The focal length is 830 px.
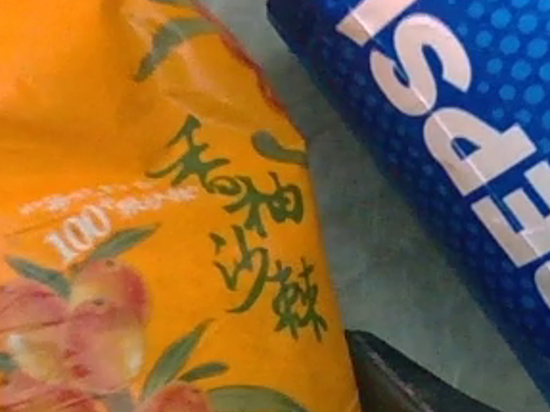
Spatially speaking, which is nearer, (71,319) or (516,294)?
(71,319)

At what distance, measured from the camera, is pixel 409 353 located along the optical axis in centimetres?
15.8

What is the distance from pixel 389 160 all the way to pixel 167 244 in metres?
0.040

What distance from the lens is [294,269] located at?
108 millimetres

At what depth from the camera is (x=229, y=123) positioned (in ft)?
0.356

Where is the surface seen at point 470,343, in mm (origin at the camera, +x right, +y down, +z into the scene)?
(36, 26, 159)

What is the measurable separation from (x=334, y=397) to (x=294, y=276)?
0.016 metres

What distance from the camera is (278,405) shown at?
0.323ft

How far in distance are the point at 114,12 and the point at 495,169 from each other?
0.053 meters

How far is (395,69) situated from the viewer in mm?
114

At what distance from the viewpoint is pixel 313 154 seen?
0.157 meters

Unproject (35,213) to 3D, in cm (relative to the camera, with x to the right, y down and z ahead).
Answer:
(-2.8, 0.1, 9.5)

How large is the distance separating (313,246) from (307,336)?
0.045ft

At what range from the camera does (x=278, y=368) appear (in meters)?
0.100

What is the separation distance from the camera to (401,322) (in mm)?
157

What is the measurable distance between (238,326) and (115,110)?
3.1cm

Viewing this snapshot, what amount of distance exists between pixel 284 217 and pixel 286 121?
1.7 cm

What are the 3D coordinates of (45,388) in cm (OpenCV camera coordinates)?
(-2.6, 2.1, 9.1)

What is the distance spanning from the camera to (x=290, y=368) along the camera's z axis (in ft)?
0.333
